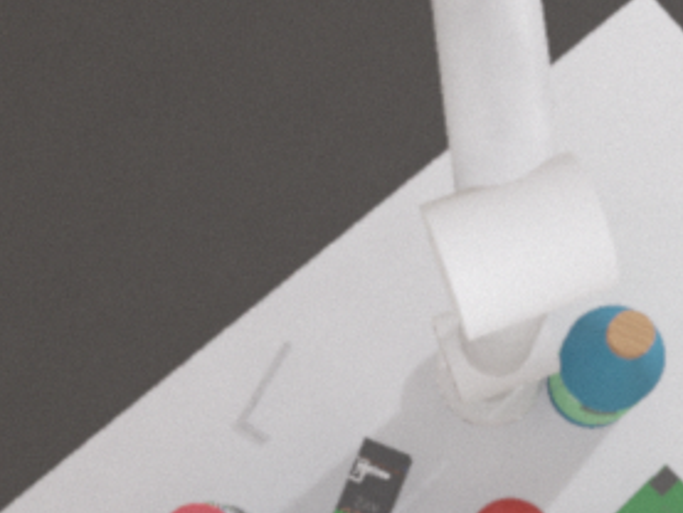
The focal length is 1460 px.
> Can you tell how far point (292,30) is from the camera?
about 7.5 ft
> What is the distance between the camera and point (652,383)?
about 3.4 ft
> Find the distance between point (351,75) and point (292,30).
about 0.4 ft
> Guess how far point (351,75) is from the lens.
about 7.4 ft
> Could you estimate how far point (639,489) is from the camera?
about 4.0 ft
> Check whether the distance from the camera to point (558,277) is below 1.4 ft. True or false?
false
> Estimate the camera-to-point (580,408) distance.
about 3.7 ft
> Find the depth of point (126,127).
about 7.5 ft
